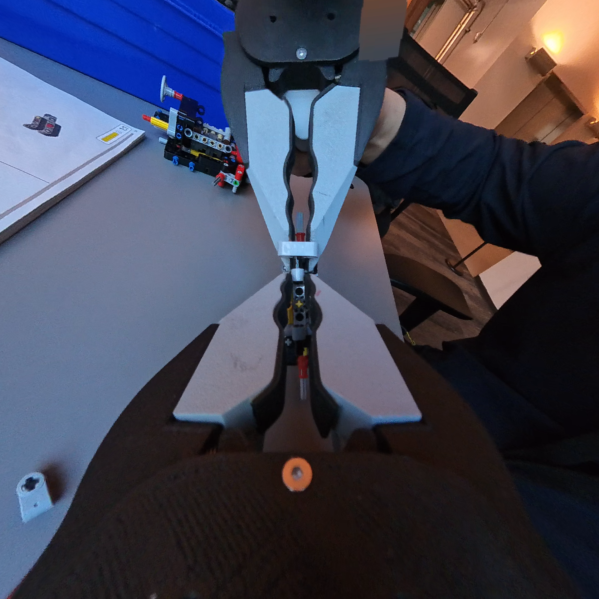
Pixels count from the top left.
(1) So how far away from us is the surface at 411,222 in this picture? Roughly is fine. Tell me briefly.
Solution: About 304 centimeters.
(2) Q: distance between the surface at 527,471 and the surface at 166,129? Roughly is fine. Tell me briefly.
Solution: Close to 46 centimeters.
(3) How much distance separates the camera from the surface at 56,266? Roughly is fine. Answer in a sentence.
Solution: I'd say 15 centimeters.
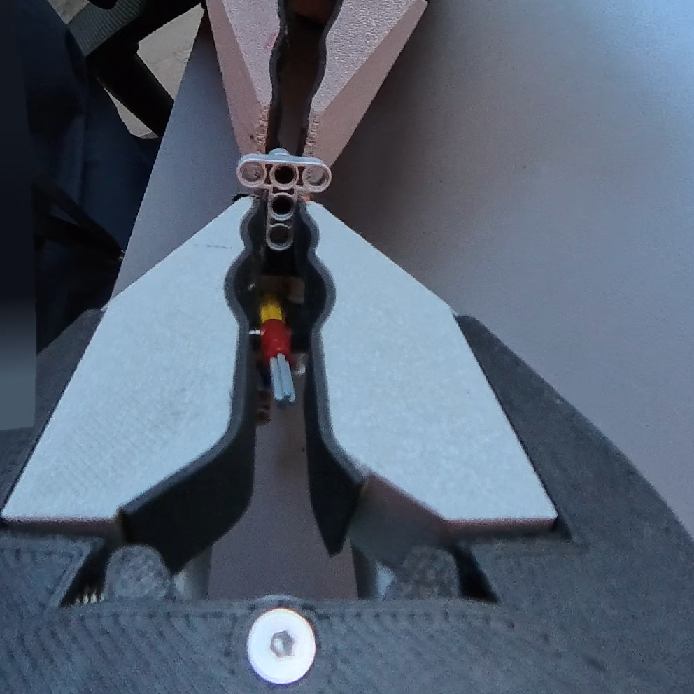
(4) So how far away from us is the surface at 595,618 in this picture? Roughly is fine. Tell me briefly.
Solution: About 6 centimeters.
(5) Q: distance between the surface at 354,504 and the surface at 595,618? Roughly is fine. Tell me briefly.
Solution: Close to 3 centimeters.
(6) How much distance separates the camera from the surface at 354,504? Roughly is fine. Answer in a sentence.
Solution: I'd say 7 centimeters.
